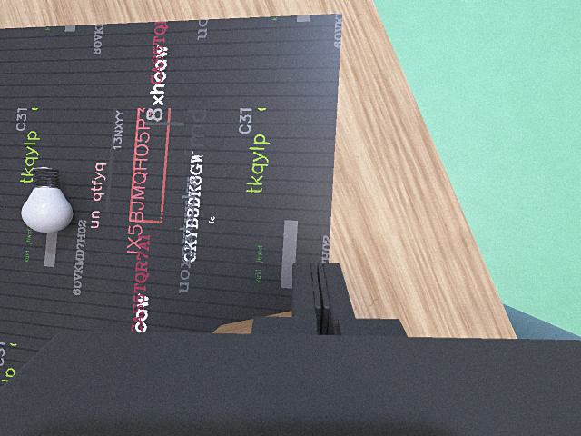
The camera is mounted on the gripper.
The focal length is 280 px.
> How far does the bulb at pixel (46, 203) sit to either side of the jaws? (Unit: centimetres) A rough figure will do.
left: 17
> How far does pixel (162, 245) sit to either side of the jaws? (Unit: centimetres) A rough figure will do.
left: 10
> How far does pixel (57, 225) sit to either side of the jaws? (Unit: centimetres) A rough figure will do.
left: 17
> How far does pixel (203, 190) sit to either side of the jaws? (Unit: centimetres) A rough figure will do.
left: 7
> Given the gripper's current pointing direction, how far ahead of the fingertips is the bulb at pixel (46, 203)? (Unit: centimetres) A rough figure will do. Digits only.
7
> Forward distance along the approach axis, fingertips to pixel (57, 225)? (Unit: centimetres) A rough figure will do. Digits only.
7
